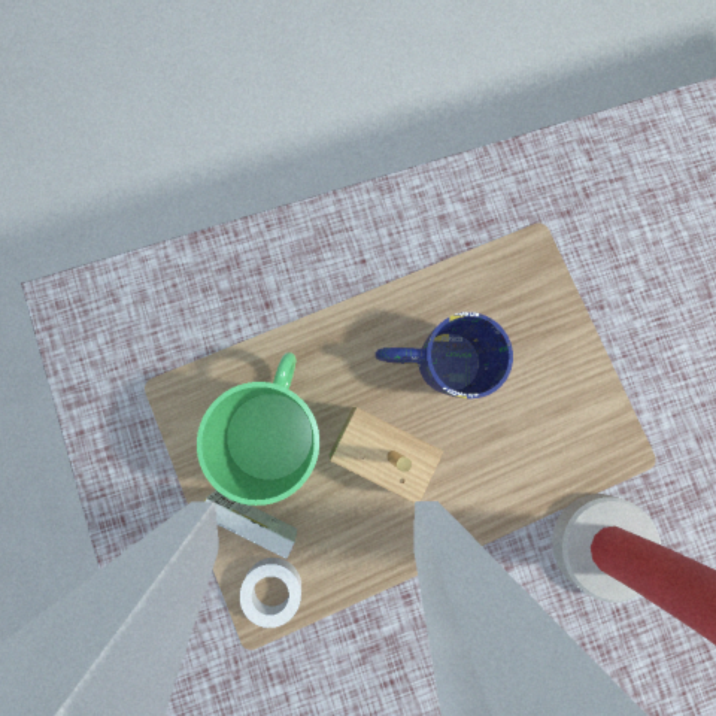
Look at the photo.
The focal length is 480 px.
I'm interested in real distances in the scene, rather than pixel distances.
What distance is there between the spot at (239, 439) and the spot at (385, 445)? 13.6 centimetres
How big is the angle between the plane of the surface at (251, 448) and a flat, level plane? 0 deg
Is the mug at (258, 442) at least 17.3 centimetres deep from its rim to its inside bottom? no
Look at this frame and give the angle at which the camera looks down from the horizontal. 83 deg
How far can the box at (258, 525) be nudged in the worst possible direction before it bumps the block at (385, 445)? 7.1 centimetres
